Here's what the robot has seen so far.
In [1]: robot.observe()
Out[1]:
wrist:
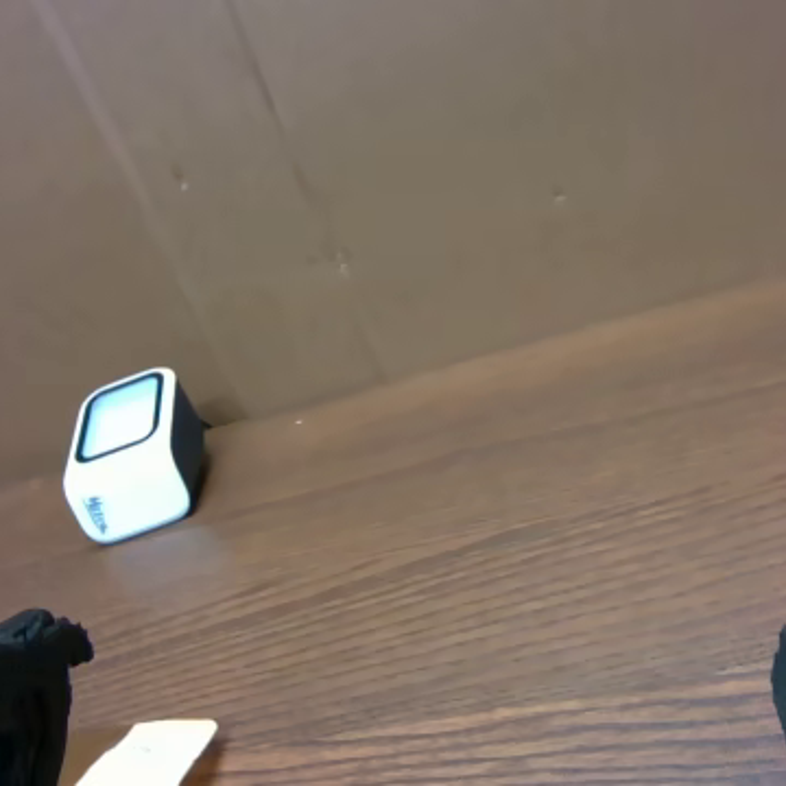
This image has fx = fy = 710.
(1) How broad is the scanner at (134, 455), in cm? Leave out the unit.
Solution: 11.6
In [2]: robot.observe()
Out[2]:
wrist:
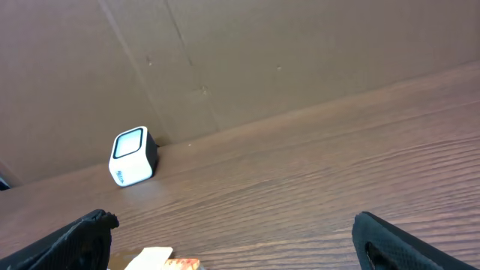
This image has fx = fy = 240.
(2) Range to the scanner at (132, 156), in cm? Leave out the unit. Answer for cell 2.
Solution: 53.3
